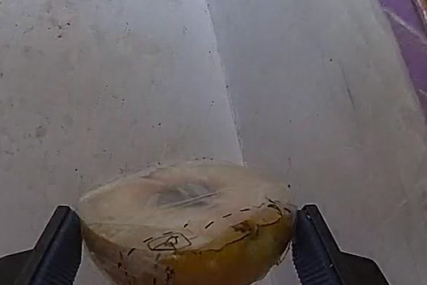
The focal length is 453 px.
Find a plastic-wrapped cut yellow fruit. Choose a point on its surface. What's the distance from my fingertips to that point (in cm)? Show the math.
Where the fingertips would meet: pixel (192, 228), depth ≈ 12.9 cm
Plastic-wrapped cut yellow fruit: pixel (186, 247), depth ≈ 10.4 cm
Ahead = object depth - fingertip depth = 10.4 - 12.9 = -2.5 cm
Right of the fingertips ≈ -0.2 cm
Down from the fingertips ≈ -0.2 cm
Distance = sqrt(ahead^2 + right^2 + down^2) = sqrt((-2.5)^2 + (-0.2)^2 + (-0.2)^2) = 2.5 cm
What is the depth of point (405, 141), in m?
0.123
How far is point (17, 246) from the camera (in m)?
0.164
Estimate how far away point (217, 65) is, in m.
0.235
